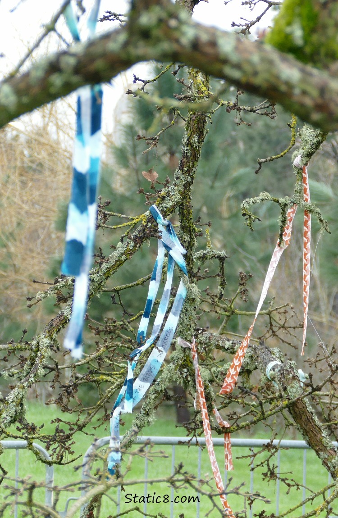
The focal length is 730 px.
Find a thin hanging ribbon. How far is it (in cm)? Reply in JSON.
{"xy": [166, 335], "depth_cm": 102.7}
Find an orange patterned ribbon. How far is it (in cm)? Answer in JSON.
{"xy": [306, 254], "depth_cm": 108.1}
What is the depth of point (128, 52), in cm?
62.2
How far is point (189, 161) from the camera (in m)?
1.022
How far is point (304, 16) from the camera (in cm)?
64.4
